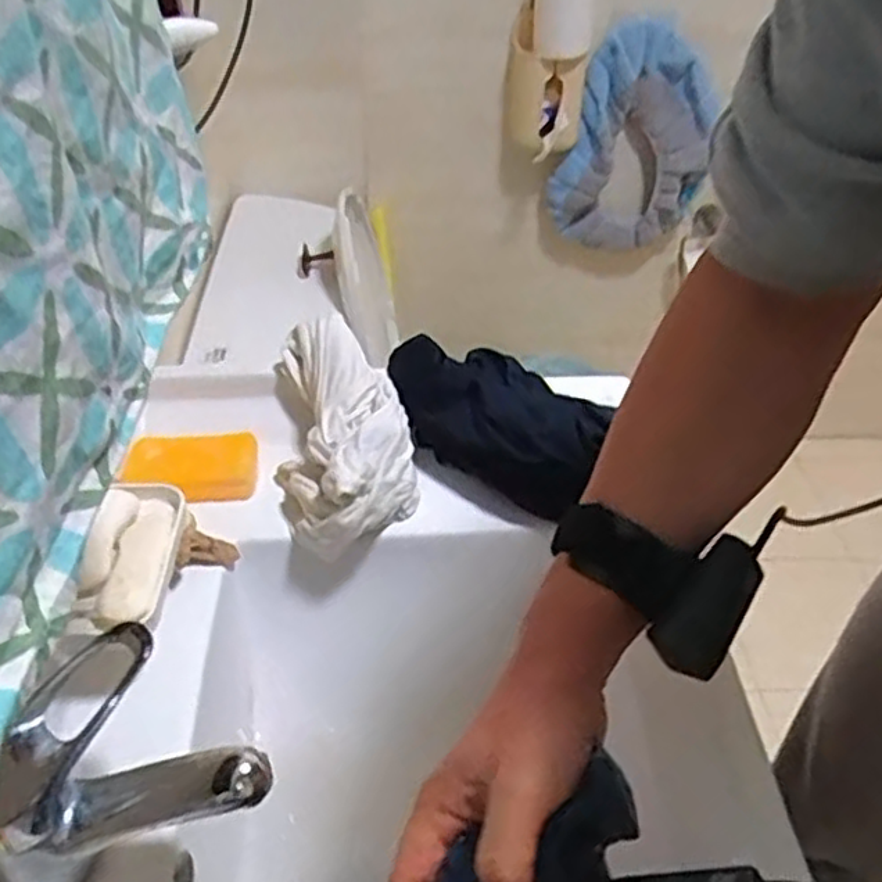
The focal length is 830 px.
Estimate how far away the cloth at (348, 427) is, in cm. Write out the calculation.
Endpoints: (309, 321), (362, 539)
Physical size ≈ 18.4 cm
Size in the image = sqrt((362 - 309)^2 + (539 - 321)^2) = 224 px
Distance = focal length * physical size / size in the image = 830 * 18.4 / 224 = 68.2 cm
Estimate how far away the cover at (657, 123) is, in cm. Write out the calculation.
Endpoints: (669, 18), (588, 247)
Physical size ≈ 42.4 cm
Size in the image = sqrt((669 - 588)^2 + (247 - 18)^2) = 243 px
Distance = focal length * physical size / size in the image = 830 * 42.4 / 243 = 144.8 cm
